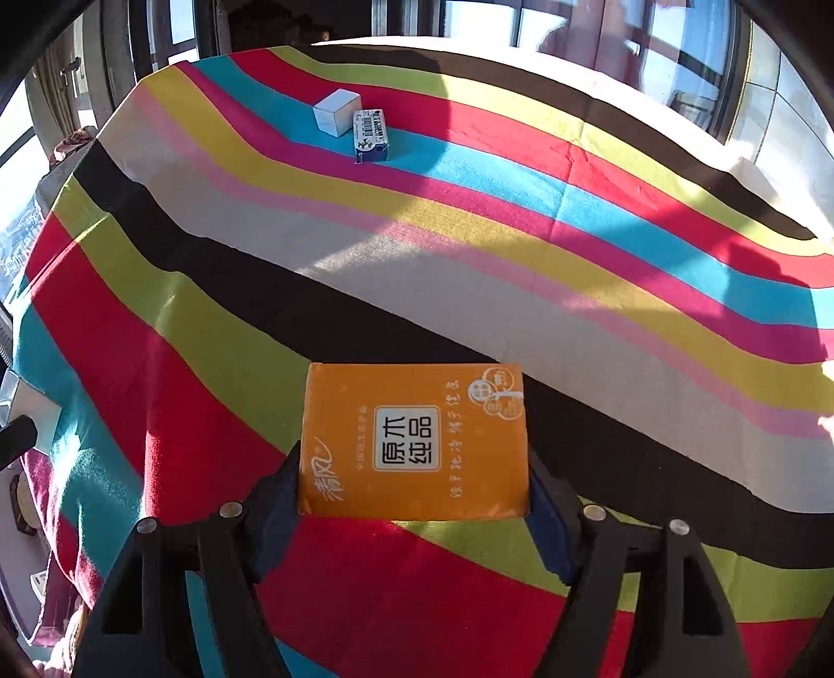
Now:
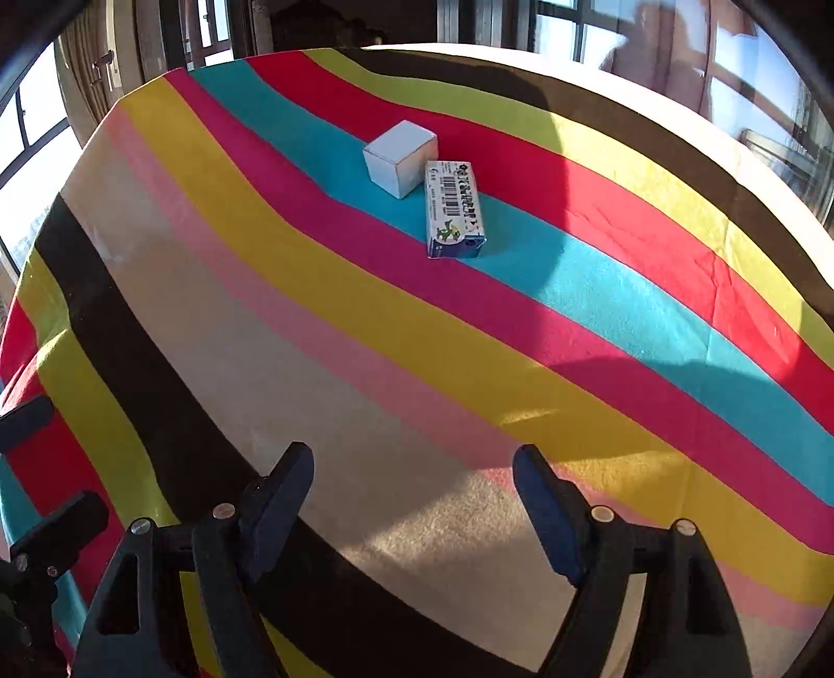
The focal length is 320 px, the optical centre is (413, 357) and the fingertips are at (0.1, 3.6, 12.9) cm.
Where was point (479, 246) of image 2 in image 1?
[385, 151]
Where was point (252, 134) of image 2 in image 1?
[237, 103]
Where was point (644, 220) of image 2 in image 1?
[508, 129]
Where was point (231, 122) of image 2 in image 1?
[224, 95]
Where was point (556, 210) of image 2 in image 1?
[442, 130]
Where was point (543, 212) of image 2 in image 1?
[432, 132]
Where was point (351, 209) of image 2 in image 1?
[305, 145]
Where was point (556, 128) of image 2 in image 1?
[445, 83]
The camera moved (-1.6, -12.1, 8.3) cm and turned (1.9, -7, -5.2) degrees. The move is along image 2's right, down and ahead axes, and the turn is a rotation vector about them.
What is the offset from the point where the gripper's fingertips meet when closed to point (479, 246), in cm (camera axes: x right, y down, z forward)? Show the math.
Same point in image 1: (385, 151)
Lens distortion: too large to triangulate
Estimated depth: about 18.3 cm
Right of the camera: about 4.0 cm
Down from the camera: about -6.7 cm
Offset = (right, down, depth) - fingertips = (4.0, -6.7, 18.3) - (0.1, 3.6, 12.9) = (3.9, -10.3, 5.4) cm
Between the fingers? no
